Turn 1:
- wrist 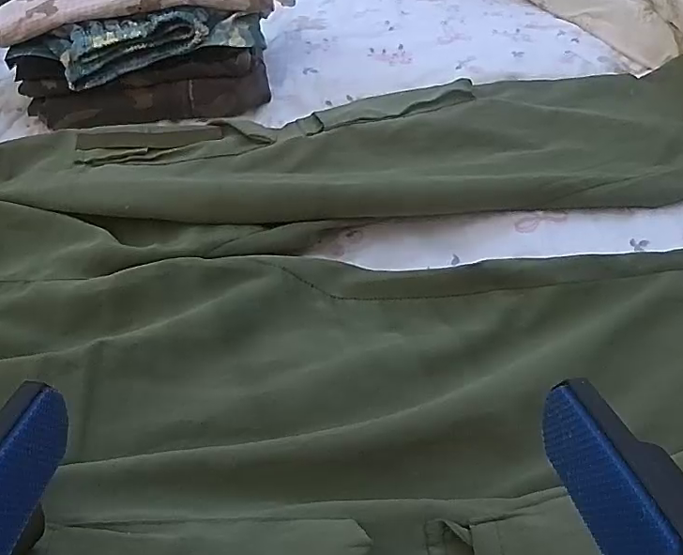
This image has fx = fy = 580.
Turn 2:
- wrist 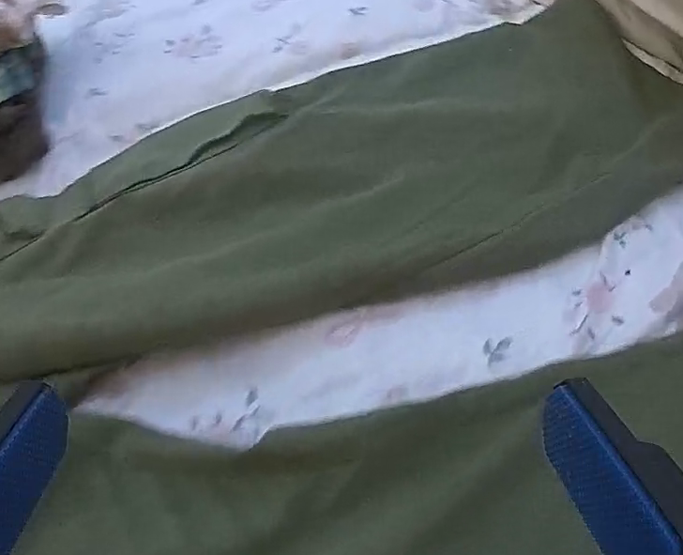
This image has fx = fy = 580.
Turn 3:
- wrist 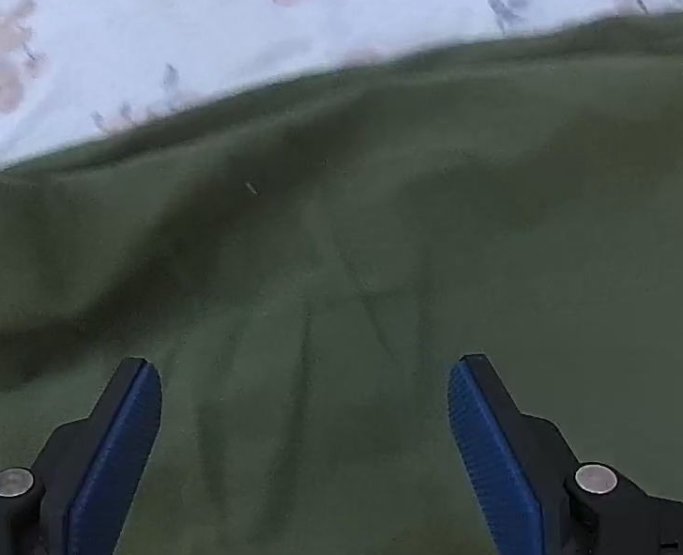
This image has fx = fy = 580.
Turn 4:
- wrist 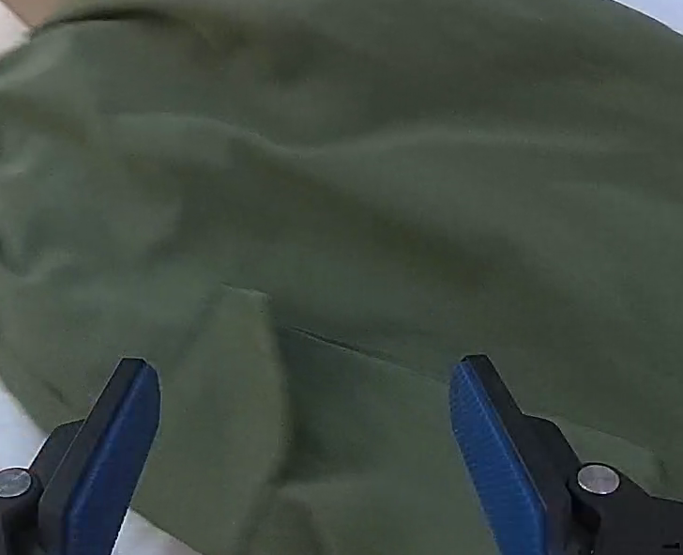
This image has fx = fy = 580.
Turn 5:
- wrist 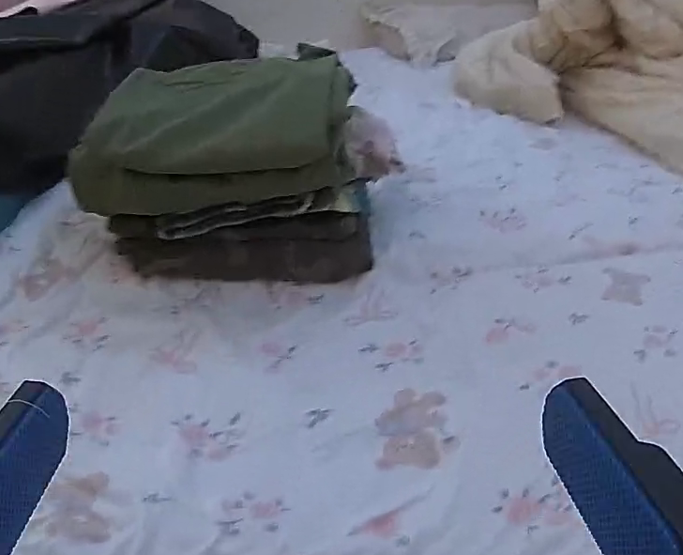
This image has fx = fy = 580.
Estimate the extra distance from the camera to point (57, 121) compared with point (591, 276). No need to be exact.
About 0.17 m.

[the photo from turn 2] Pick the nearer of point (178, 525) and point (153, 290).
Point (178, 525).

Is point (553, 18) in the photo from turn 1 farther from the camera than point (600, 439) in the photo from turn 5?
Yes.

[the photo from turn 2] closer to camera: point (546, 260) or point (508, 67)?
Point (546, 260).

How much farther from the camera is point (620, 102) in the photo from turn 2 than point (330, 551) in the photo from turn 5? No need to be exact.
0.09 m.

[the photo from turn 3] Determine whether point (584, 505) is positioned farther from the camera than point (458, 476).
No.

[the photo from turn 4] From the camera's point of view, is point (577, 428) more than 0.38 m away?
No.

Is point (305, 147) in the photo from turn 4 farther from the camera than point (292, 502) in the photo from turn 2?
No.

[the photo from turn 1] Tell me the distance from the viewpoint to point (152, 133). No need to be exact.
About 0.50 m.

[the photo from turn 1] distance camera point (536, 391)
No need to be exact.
About 0.30 m.

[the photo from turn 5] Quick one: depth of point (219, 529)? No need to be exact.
About 0.33 m.

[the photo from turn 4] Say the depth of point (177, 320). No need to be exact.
About 0.22 m.

